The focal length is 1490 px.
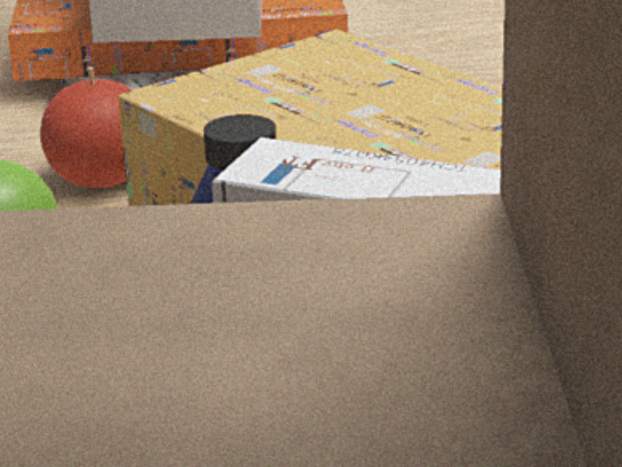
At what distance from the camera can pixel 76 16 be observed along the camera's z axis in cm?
101.0

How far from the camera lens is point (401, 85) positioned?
0.76 meters

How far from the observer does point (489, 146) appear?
2.260 ft

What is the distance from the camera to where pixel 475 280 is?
373mm

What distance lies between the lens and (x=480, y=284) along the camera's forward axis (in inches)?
14.60

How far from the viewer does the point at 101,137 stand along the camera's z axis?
2.769 ft

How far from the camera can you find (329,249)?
391 mm

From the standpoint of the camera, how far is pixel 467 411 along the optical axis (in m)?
0.32

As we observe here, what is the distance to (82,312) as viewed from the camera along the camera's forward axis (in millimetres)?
365
